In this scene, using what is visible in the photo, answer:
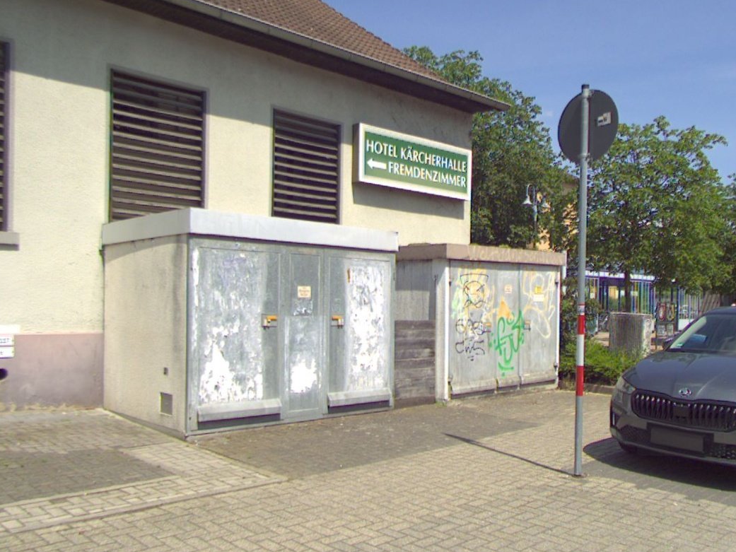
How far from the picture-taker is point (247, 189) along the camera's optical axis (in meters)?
10.1

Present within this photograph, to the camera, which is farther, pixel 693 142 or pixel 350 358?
pixel 693 142

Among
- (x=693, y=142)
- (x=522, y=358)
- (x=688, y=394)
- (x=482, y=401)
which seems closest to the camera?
(x=688, y=394)

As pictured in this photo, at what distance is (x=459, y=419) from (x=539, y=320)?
131 inches

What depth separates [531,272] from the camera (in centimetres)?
1092

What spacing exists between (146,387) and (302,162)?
17.3 feet

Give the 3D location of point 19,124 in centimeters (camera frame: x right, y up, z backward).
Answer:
(-393, 165, -809)

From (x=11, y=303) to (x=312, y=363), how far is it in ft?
11.4

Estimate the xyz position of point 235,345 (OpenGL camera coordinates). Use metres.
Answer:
(-1.38, -0.70, -7.33)

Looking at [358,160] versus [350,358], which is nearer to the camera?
[350,358]

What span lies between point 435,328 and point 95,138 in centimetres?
490

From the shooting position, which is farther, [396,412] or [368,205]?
[368,205]

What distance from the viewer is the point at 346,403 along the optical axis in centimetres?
829

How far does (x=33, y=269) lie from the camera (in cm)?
815

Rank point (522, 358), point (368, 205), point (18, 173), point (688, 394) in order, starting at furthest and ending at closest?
point (368, 205) → point (522, 358) → point (18, 173) → point (688, 394)

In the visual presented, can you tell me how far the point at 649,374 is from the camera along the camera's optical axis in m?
6.21

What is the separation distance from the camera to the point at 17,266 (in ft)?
26.4

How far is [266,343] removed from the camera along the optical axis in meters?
7.61

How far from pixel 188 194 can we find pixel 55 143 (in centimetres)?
174

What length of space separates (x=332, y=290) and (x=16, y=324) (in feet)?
11.8

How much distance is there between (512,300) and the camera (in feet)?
34.8

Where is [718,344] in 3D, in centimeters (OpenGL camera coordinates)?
(398, -75, -785)

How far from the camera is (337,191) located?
11.2 metres
